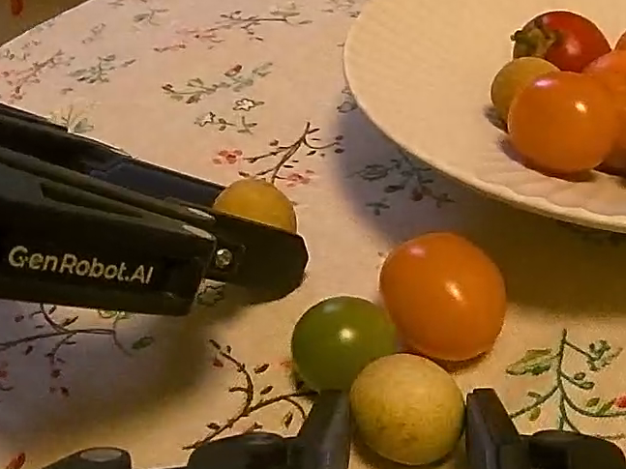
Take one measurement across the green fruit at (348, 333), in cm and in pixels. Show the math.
Physical size ≈ 2.8 cm
Edge pixels: (296, 375), (382, 307)
Apparent size = √((382 − 296)² + (375 − 307)²) = 110 px
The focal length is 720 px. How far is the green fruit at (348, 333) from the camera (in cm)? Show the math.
Depth = focal length × physical size ÷ apparent size = 720 × 2.8 ÷ 110 = 18.3 cm
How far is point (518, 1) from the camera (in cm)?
30.2
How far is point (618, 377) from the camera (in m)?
0.179
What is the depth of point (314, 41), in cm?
34.4
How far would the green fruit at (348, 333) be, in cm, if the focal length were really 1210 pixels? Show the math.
Depth = focal length × physical size ÷ apparent size = 1210 × 2.8 ÷ 110 = 30.8 cm
